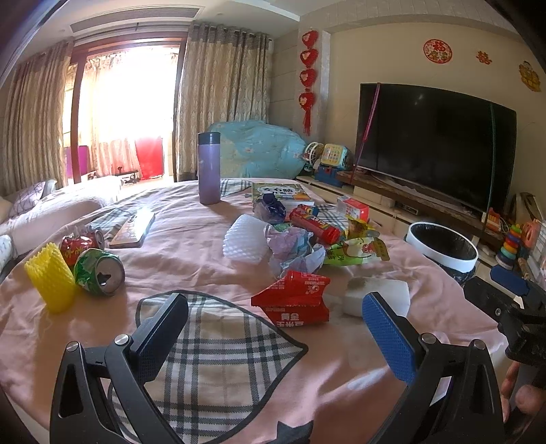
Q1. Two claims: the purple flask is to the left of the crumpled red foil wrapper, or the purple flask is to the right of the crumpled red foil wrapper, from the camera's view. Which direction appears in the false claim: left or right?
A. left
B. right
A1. B.

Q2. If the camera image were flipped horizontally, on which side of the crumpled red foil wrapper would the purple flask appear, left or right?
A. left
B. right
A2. B.

